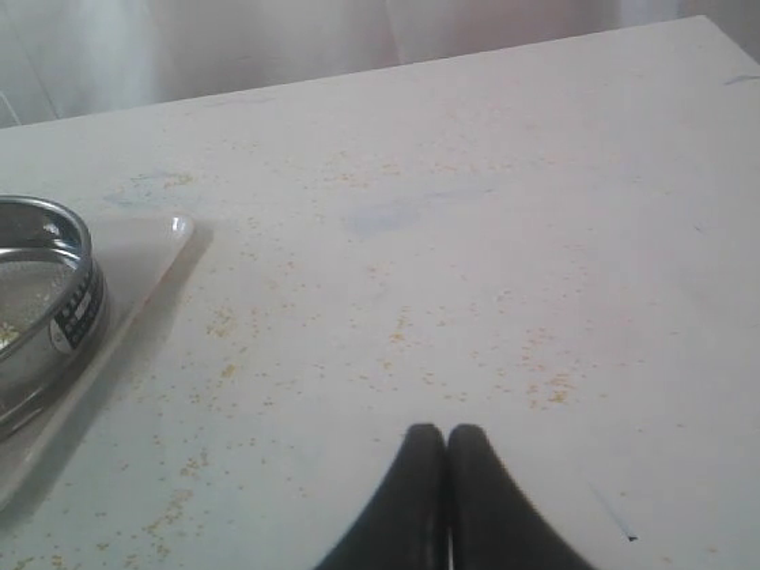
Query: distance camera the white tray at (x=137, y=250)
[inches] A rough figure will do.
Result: 18 in.
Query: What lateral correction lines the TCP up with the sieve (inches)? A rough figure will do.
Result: Left: 10 in.
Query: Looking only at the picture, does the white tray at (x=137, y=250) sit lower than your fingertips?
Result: No.
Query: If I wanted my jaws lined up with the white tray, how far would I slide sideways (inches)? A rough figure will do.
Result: Left: 8 in.
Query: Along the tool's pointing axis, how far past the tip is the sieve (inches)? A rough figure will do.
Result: 13 in.
